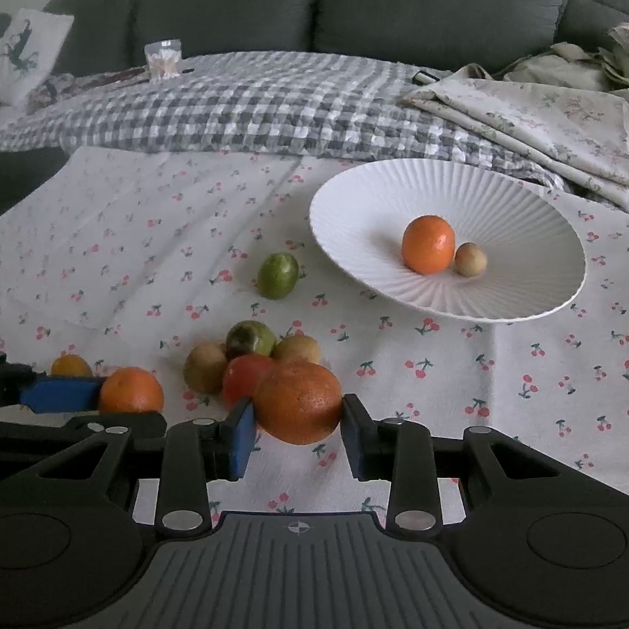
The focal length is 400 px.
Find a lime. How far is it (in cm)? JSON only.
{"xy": [279, 271], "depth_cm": 26.5}
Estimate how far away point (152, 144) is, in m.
0.50
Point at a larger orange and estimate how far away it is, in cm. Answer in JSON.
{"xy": [427, 239], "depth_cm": 26.4}
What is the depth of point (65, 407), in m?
0.17
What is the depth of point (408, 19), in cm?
69.1
